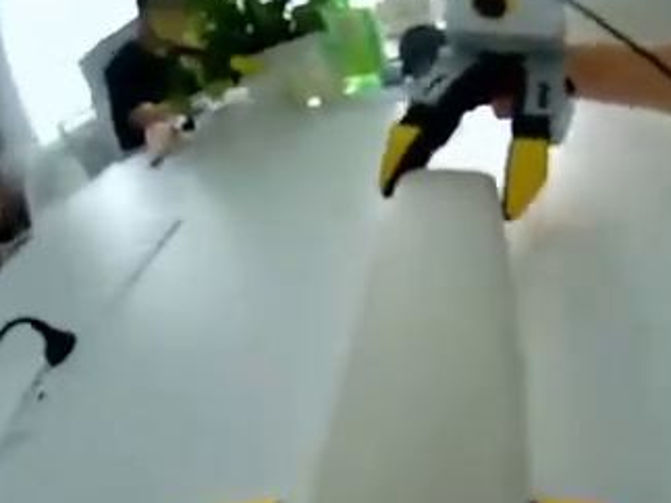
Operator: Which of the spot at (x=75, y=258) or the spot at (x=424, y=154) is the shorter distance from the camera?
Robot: The spot at (x=424, y=154).
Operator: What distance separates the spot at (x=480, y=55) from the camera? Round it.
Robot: 0.27 m.
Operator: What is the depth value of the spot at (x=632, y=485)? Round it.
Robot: 0.12 m.
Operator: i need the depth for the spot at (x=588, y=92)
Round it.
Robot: 0.31 m.
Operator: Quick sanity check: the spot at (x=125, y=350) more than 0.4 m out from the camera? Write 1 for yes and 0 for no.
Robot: 0
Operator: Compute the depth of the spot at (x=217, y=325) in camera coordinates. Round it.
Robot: 0.29 m.
